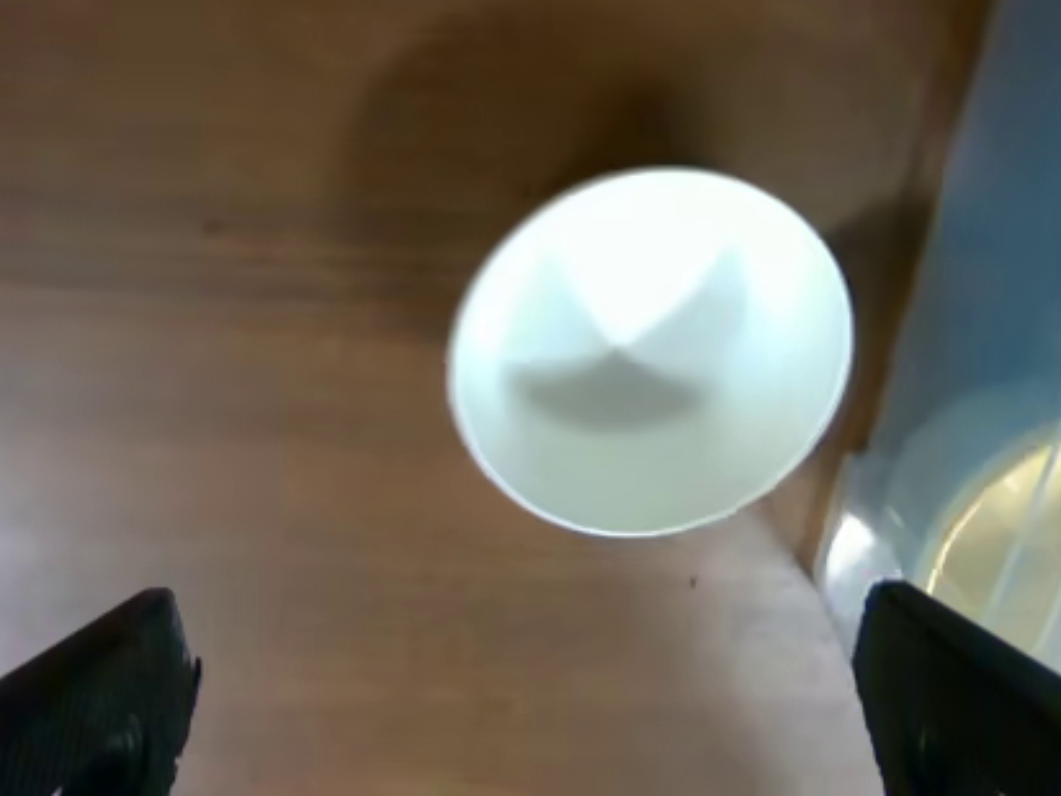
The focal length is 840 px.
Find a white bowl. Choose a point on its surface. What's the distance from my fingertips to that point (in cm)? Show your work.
Where the fingertips would meet: pixel (525, 630), depth ≈ 9.5 cm
White bowl: pixel (652, 328), depth ≈ 29.4 cm
Ahead = object depth - fingertip depth = 29.4 - 9.5 = 19.9 cm
Right of the fingertips ≈ 4.3 cm
Down from the fingertips ≈ -3.6 cm
Distance = √(ahead² + right² + down²) = √(19.9² + 4.3² + (-3.6)²) = 20.7 cm
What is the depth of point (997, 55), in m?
0.27
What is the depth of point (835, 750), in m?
0.39
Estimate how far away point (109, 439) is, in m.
0.29
